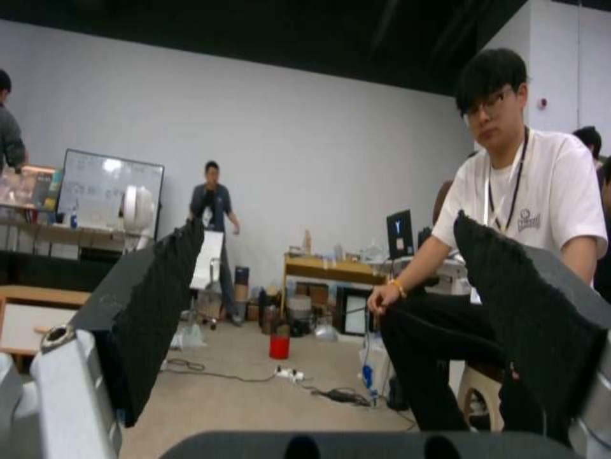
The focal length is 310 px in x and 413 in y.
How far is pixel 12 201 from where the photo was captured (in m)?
3.020

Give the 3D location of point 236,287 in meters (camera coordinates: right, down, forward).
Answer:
(-1.032, 0.673, 4.524)

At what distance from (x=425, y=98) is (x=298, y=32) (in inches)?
94.28

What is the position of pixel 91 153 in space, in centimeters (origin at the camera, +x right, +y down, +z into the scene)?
(-334.9, -82.8, 480.7)

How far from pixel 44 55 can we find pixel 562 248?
6502 millimetres

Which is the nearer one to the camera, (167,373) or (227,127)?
(167,373)

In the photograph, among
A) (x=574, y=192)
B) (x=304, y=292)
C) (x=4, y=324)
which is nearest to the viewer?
(x=574, y=192)

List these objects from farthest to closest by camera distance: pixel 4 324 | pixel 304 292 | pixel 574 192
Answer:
pixel 304 292 → pixel 4 324 → pixel 574 192

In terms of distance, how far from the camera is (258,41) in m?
5.239

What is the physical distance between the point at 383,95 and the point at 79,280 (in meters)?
4.851

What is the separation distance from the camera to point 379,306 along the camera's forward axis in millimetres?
1120

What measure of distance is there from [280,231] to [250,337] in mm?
1826

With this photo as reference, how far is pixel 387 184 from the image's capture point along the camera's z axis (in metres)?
5.327

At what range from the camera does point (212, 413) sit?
5.535 feet

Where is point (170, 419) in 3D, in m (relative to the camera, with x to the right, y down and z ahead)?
(-0.694, 0.736, 1.571)

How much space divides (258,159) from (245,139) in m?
0.327

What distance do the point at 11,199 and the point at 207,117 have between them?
8.739 ft

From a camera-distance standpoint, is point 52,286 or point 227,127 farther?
point 227,127

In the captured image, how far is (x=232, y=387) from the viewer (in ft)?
6.804

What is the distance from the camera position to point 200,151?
198.84 inches

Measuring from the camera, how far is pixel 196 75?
200.58 inches

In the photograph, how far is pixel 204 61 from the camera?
5126 mm

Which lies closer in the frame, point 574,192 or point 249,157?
point 574,192
